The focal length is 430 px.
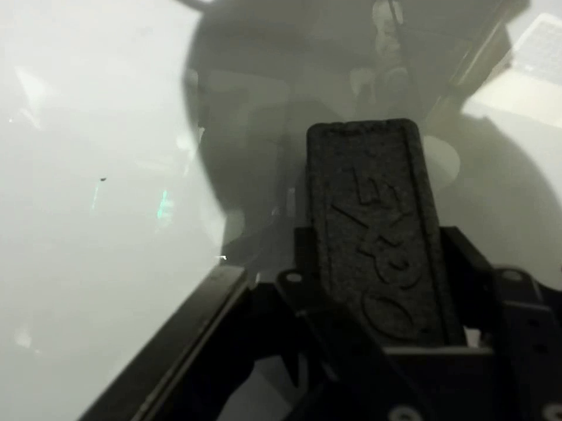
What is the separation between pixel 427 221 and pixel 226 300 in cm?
8.4

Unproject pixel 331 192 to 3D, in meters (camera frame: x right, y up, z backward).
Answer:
(0.020, 0.007, -0.165)

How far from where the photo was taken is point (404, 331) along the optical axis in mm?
139

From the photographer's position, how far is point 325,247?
15.3 cm

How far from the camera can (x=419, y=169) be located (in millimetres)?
167

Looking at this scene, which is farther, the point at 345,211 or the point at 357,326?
the point at 345,211

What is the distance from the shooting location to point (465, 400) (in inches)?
3.19

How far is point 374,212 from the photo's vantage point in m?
0.160

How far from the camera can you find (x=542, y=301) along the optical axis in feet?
0.345

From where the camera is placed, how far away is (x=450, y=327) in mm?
137

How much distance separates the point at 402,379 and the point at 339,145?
11.5cm

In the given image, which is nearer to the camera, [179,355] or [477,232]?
[179,355]

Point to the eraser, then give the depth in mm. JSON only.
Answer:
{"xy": [381, 192], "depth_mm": 163}

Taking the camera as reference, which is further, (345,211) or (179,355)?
(345,211)

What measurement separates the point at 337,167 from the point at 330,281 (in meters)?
0.047

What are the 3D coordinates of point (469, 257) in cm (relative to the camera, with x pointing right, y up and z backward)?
(6.1, -1.5, -13.6)

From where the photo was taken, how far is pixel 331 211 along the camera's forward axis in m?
0.161

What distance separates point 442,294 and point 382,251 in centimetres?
2.5
